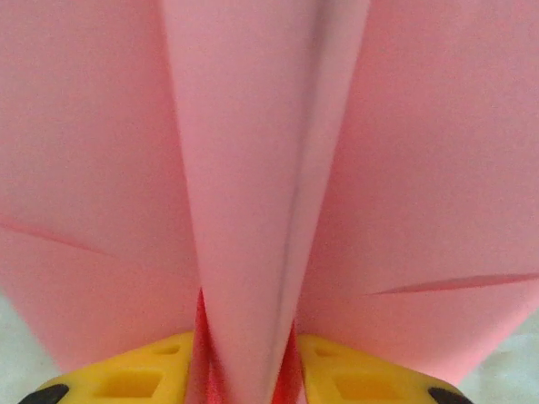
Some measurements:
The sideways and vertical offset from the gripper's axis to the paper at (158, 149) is 2 centimeters to the left and 5 centimeters up.
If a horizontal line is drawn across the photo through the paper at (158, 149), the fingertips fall below it.
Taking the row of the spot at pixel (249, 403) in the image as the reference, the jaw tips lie above it.
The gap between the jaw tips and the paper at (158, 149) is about 6 centimeters.
